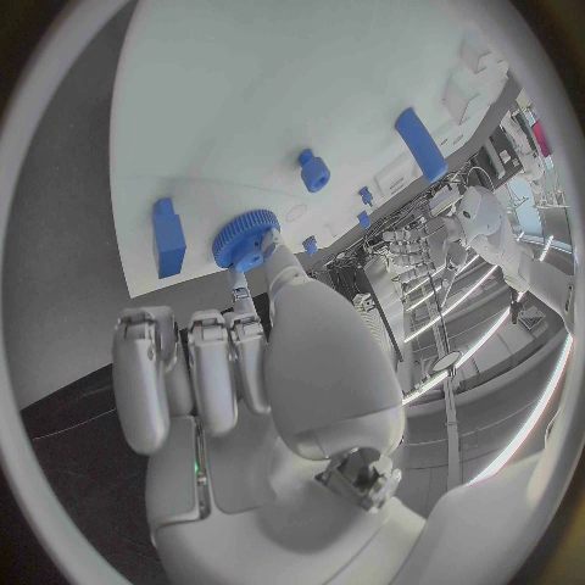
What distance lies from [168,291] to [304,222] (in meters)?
0.171

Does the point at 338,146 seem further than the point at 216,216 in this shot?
No

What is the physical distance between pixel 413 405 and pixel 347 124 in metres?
3.717

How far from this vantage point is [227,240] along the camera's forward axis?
110 millimetres

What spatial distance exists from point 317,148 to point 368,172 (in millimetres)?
104

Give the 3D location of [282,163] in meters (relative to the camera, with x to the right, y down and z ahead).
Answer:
(-0.003, -0.051, 0.072)

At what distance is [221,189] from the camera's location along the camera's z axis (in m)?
0.079

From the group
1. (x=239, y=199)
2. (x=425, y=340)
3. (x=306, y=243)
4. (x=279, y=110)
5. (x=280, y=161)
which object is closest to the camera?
(x=279, y=110)

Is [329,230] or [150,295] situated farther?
[329,230]

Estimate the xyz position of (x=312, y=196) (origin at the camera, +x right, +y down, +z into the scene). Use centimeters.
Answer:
(2.2, -6.6, 13.0)

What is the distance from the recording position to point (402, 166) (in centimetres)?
14.3

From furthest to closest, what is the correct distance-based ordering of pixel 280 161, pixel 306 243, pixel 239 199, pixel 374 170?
pixel 306 243 → pixel 374 170 → pixel 239 199 → pixel 280 161

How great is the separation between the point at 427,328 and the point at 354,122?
5116 millimetres

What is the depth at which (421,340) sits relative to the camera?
11.598ft

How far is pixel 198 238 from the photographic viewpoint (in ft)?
0.345

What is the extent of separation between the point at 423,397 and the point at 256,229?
12.642ft

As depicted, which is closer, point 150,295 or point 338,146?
point 338,146

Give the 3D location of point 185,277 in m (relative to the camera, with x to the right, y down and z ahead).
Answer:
(-0.100, -0.012, 0.144)

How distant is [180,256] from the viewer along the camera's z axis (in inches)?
2.60

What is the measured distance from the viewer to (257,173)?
0.070 m

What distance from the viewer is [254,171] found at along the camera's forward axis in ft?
0.219

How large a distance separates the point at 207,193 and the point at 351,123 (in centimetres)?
8.0

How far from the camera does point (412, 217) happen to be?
53.8cm
